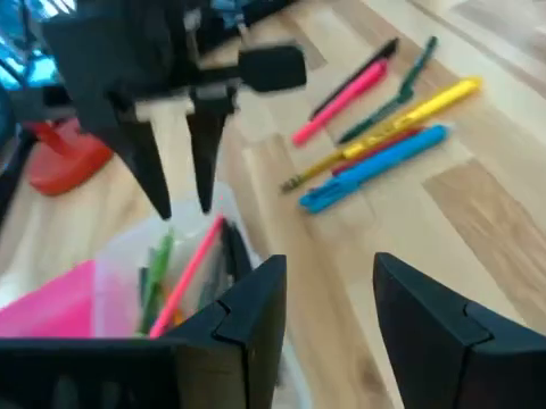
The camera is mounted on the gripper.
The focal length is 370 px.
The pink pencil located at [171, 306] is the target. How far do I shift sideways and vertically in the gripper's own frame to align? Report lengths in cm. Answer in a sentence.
In the gripper frame, pointing the fingers straight at the pink pencil located at [171, 306] calls for a shift of 10.7 cm to the left and 10.9 cm down.

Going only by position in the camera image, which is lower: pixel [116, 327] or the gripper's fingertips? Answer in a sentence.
In the camera image, pixel [116, 327] appears lower than the gripper's fingertips.

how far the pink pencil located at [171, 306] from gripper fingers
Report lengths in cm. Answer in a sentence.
The distance from the fingertips to the pink pencil located at [171, 306] is 20.7 cm.

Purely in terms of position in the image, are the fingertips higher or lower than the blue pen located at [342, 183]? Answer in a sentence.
In the image, the fingertips appear lower than the blue pen located at [342, 183].

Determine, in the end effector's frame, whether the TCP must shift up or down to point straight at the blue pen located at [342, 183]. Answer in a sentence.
For pointing at the blue pen located at [342, 183], the required vertical shift in the tool frame is down.

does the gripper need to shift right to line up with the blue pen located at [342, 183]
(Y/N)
Y.

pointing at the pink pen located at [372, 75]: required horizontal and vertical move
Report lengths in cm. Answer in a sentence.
You point straight at the pink pen located at [372, 75] after moving 6.6 cm to the right and 5.5 cm up.

